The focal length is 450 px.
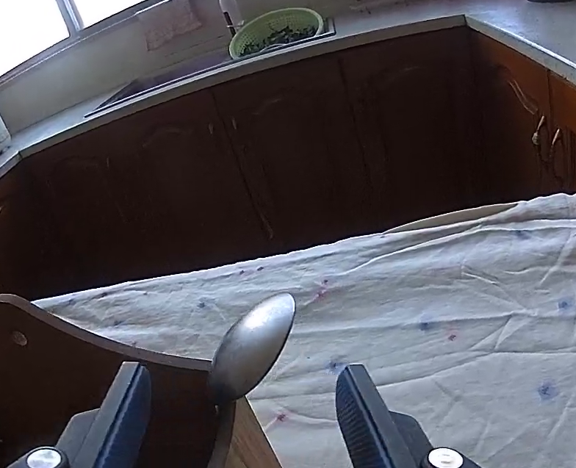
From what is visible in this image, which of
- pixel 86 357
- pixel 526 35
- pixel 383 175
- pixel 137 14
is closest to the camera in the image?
pixel 86 357

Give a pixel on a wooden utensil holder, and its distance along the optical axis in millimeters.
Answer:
[156, 458], 142 millimeters

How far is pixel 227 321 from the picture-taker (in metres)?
0.37

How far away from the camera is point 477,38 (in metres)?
0.96

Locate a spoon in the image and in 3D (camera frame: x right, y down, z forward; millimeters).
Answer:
[256,347], at (-8, 30, 116)

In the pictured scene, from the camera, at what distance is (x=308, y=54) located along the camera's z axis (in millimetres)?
1114

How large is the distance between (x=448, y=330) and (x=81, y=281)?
4.963 feet

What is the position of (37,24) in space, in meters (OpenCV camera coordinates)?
(-1.172, -1.037, 1.775)

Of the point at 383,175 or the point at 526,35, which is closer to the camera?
the point at 526,35

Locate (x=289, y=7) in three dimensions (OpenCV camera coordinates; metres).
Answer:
(0.022, -0.761, 1.393)

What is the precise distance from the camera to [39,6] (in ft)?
5.65

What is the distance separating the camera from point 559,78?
60.5 centimetres

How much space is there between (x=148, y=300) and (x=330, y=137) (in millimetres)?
908

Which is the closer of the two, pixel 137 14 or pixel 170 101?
pixel 170 101

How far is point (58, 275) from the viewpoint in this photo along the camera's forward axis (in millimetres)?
1423

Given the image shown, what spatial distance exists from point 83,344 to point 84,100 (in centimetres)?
194.1

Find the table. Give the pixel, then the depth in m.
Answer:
[524,377], 0.249 m

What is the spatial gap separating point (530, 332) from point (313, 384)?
0.512 ft

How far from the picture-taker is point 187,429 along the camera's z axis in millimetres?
139

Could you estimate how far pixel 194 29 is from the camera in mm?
1585
